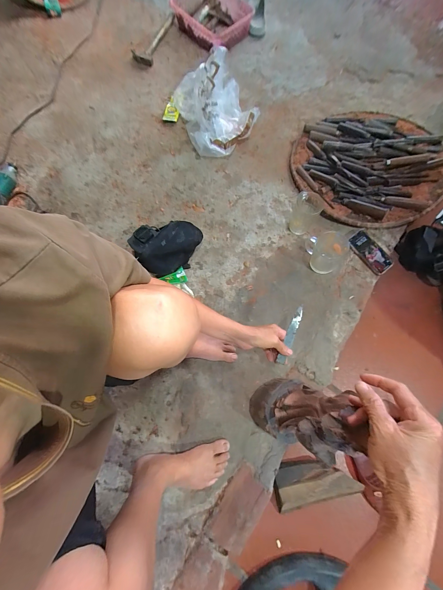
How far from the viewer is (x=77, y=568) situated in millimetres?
219

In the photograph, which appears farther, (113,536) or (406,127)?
(406,127)

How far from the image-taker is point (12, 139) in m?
0.739

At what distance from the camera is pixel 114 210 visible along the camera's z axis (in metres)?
0.734

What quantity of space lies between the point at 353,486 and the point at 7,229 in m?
0.810

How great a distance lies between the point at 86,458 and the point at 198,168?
0.846m

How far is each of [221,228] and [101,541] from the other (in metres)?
0.707

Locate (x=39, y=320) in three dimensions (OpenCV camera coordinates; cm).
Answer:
(-13.7, 1.9, 17.1)

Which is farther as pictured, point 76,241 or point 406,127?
point 406,127

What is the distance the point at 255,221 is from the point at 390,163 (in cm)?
45.8

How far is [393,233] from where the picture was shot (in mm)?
700

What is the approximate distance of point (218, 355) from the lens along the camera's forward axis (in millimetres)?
611

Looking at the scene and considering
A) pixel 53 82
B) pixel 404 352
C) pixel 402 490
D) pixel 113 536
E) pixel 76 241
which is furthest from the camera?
pixel 53 82

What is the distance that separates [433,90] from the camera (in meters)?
0.901

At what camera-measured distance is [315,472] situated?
1.922 ft

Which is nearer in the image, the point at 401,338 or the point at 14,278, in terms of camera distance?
the point at 14,278

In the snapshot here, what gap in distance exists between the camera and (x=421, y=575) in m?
0.179

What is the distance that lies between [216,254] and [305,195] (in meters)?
0.311

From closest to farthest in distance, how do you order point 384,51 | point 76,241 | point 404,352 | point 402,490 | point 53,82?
point 76,241, point 402,490, point 404,352, point 53,82, point 384,51

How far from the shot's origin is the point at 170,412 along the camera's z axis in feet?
1.938

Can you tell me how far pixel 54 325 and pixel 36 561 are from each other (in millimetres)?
163

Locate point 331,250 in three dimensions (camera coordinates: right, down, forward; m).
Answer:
(0.321, -0.130, 0.666)

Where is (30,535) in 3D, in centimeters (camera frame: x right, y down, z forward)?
(-14.0, 17.6, 16.7)
